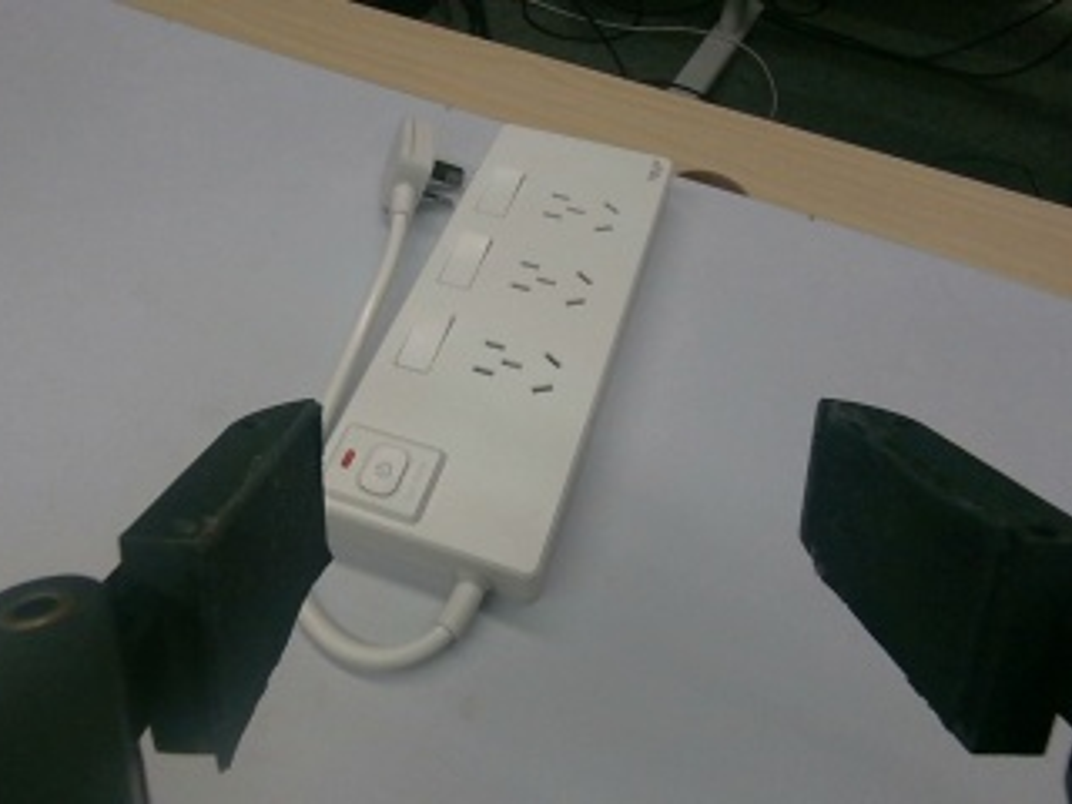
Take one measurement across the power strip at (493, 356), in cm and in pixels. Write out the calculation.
Actual size ≈ 8.5 cm
Edge pixels: (394, 325), (602, 390)
Size in the image = √((602 - 394)² + (390 - 325)²) = 218 px
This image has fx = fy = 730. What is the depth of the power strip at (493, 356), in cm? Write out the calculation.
Depth = focal length × actual size / size in the image = 730 × 8.5 / 218 = 28.5 cm
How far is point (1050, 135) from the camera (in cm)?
143.6
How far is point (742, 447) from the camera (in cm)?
28.6
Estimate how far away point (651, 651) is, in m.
0.244
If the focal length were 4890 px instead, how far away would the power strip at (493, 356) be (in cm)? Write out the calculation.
Depth = focal length × actual size / size in the image = 4890 × 8.5 / 218 = 190.7 cm
